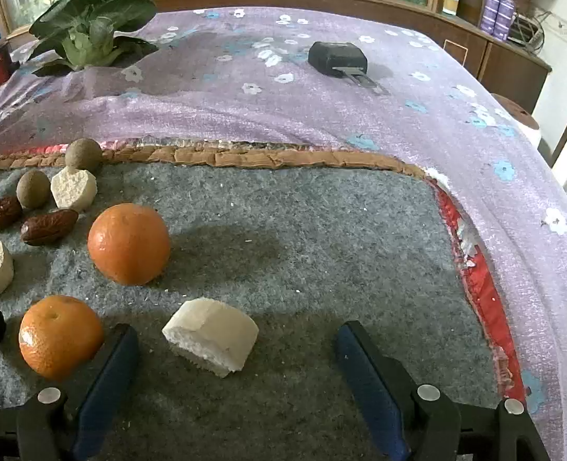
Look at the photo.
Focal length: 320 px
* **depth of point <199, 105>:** 9.0 inches
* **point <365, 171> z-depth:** 6.8 inches
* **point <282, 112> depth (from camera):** 9.1 inches
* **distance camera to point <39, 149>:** 7.1 inches
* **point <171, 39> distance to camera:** 14.7 inches
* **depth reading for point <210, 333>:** 3.6 inches
